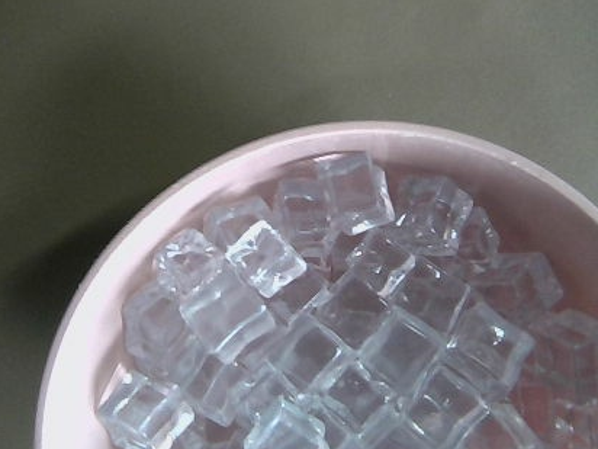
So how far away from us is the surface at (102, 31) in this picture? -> 28.4cm
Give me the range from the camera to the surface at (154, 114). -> 29.0cm
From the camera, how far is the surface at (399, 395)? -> 24.6cm
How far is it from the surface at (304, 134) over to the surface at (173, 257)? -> 7.6cm
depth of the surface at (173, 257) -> 24.1cm
